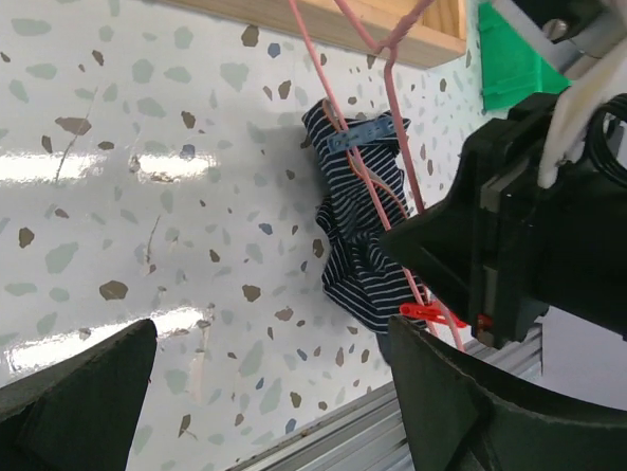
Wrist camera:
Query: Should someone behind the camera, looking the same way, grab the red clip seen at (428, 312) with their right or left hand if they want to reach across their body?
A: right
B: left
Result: B
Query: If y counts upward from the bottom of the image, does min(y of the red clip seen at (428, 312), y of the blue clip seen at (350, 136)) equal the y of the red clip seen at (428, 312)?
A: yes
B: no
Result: A
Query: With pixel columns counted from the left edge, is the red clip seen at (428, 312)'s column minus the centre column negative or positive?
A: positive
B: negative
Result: A
